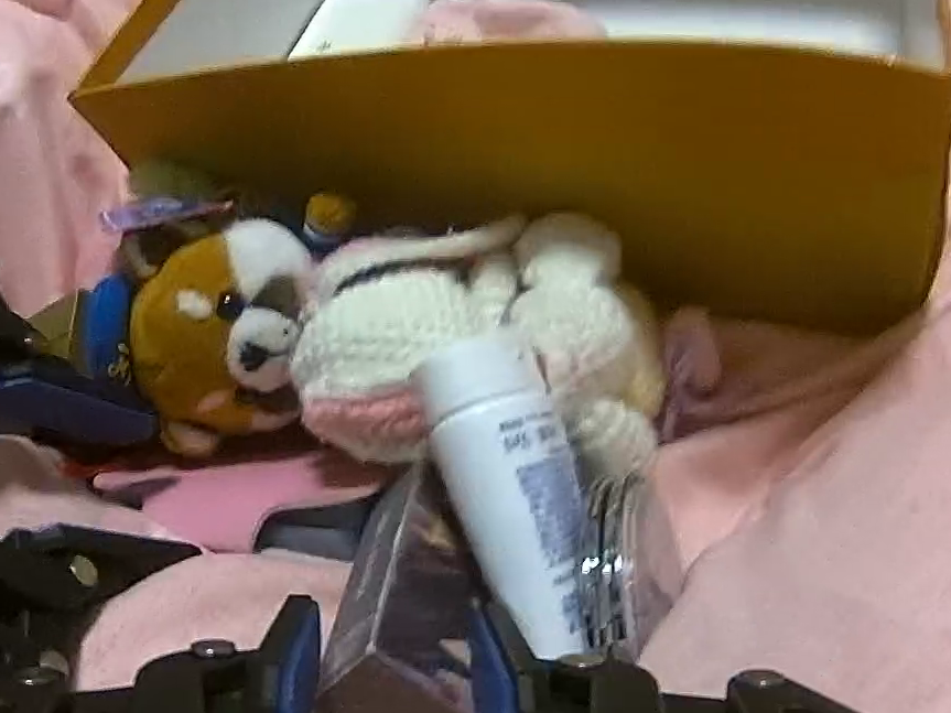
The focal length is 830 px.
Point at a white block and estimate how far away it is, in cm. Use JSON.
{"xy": [357, 20], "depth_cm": 38.1}
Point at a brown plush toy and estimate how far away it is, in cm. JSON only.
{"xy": [214, 324], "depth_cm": 23.5}
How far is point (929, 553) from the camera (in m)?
0.125
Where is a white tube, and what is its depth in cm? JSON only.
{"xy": [509, 479], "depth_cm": 17.2}
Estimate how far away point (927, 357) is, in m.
0.190
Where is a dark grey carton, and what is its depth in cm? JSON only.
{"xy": [399, 611], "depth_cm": 16.0}
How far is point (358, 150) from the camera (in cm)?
25.6
